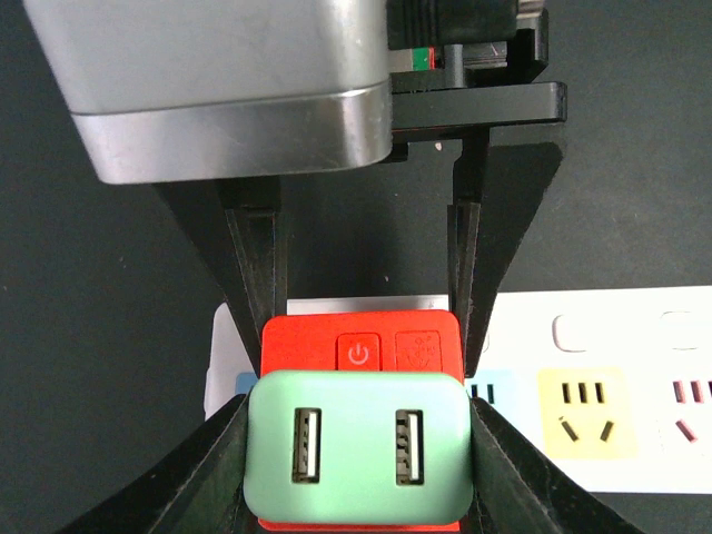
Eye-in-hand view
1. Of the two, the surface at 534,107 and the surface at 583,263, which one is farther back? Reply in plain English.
Given the surface at 534,107 and the surface at 583,263, the farther one from the lens is the surface at 583,263.
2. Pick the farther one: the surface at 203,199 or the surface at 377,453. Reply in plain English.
Comparing the surface at 203,199 with the surface at 377,453, the object at greater depth is the surface at 203,199.
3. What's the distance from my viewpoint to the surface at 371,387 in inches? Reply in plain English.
Relative to the camera, the surface at 371,387 sits at a depth of 3.1 inches.
